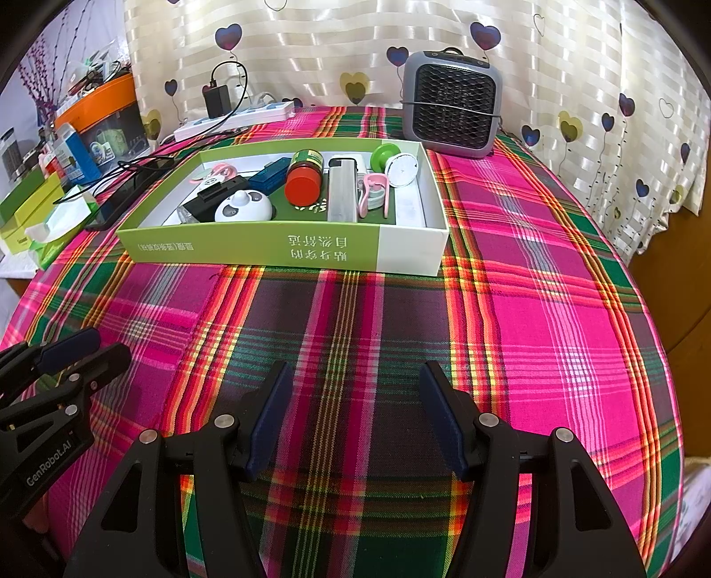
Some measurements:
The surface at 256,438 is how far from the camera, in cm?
About 6.9 cm.

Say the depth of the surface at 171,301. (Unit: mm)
Roughly 153 mm from the viewpoint.

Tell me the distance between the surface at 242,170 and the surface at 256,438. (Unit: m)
They're about 0.274 m apart.

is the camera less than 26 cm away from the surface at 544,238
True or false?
true

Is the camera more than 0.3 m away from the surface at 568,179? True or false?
true

